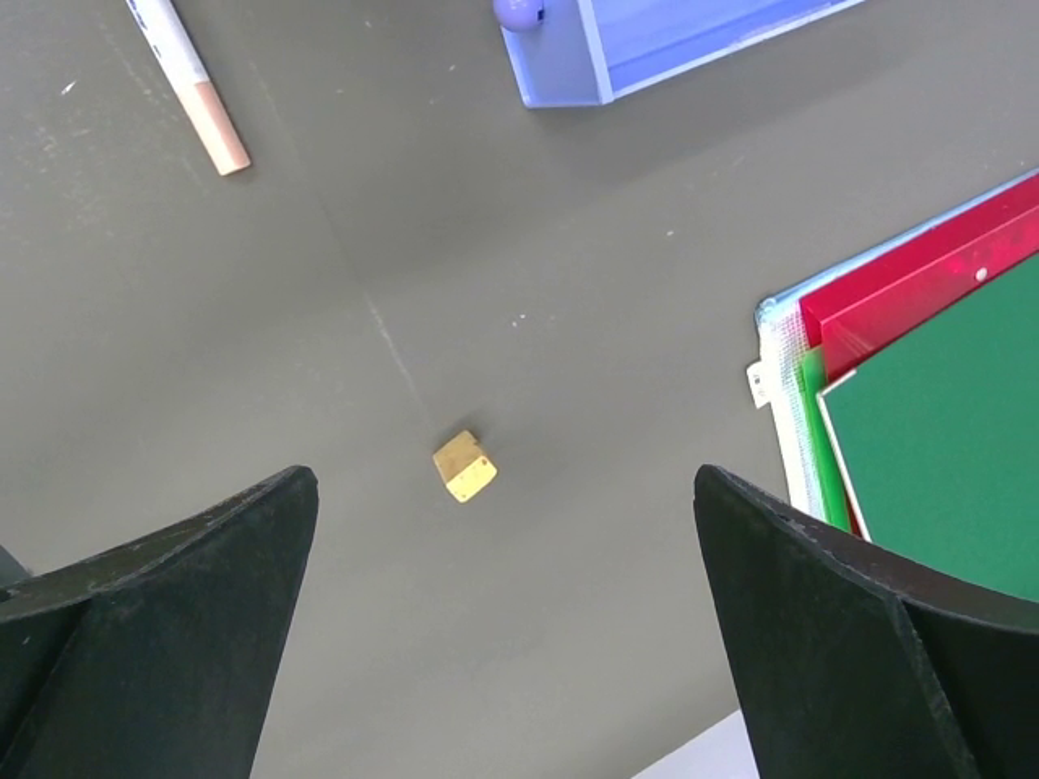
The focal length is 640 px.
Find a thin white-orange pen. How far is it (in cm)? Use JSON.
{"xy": [171, 60], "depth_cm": 22.0}
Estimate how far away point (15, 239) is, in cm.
22.8
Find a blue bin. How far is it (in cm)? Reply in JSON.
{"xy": [582, 52], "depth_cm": 20.2}
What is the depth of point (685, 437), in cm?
35.6
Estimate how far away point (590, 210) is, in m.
0.293
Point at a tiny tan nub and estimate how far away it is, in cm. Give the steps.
Pixel: (466, 471)
Opposite edges: (443, 480), (484, 453)
Span in pixels = sqrt((484 - 443)^2 + (480 - 453)^2) = 49 px
True span: about 2.2 cm
Depth = focal length * true span / span in pixels = 640 * 2.2 / 49 = 28.7 cm
